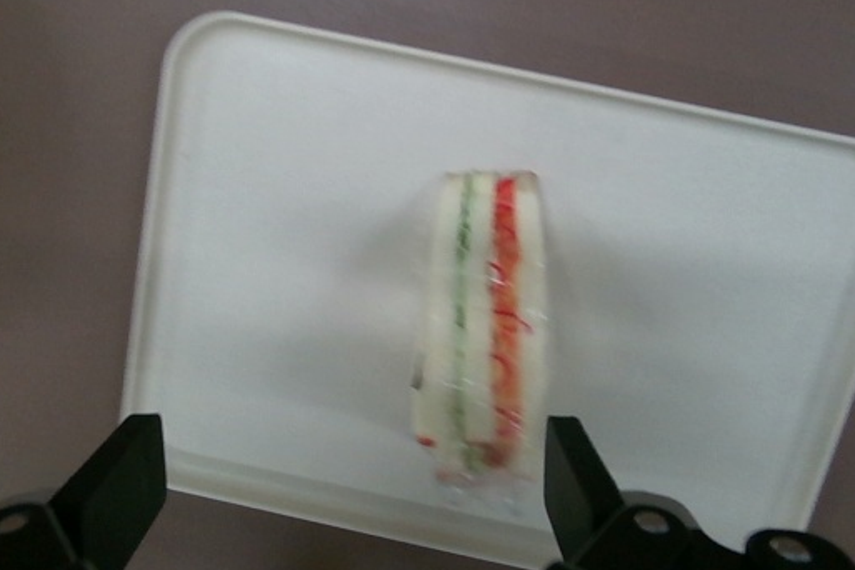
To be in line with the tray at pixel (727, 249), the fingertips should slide 17.7 cm right.
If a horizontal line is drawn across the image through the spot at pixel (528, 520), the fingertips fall above it.
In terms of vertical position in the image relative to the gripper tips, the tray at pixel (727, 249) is further up.
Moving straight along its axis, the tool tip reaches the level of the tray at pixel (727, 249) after 17.0 cm.
